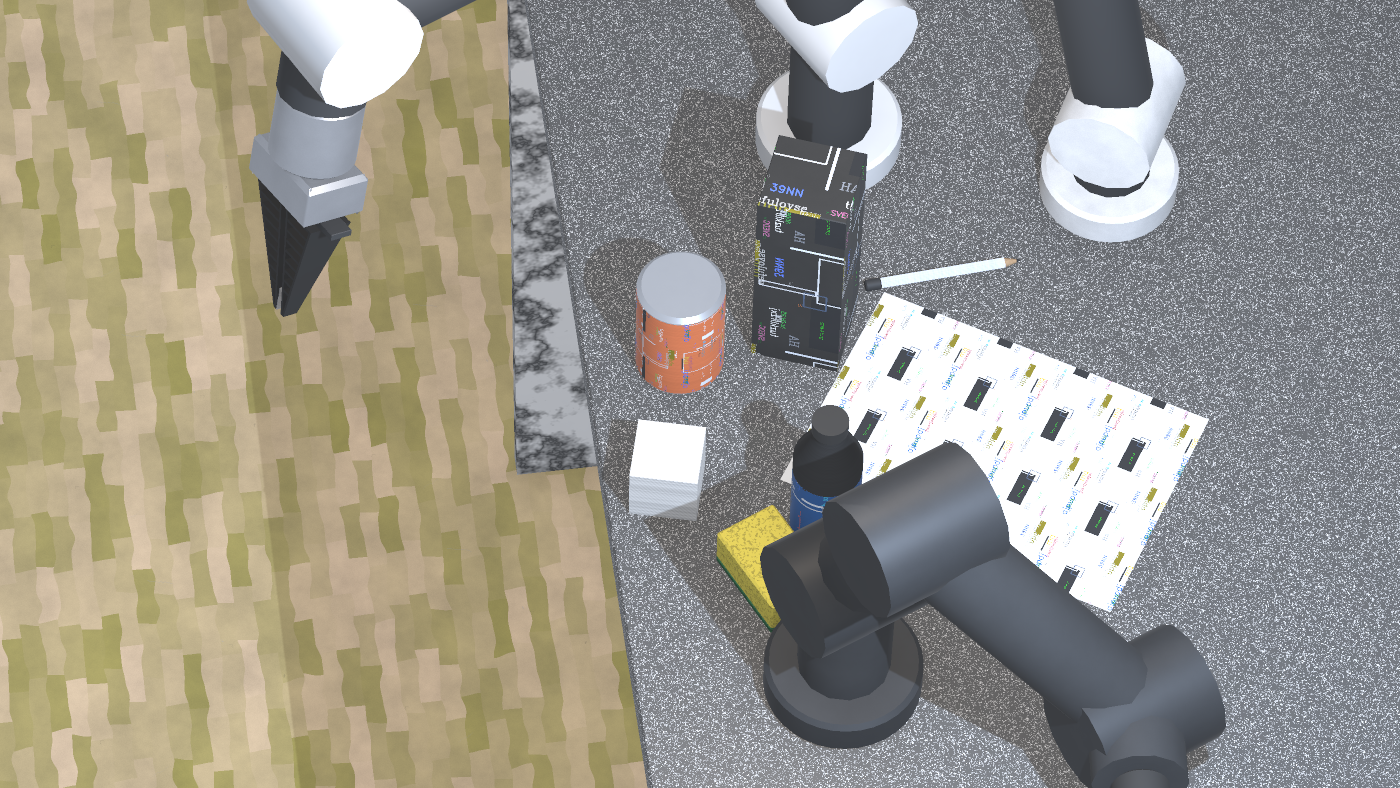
Would you say the block located at [667, 470] sits under 3 m away from the camera?
A) No
B) Yes
A
Okay, the spot at [1012, 445] versus the spot at [40, 573]: which one's closer to the camera?
A) the spot at [40, 573]
B) the spot at [1012, 445]
B
how far away is the spot at [243, 463] from the camera in this shot
A) 5.99 m
B) 10.87 m
A
Work out how far the spot at [851, 733] is from the camera's viewpoint.
A) 9.14 m
B) 4.83 m
B
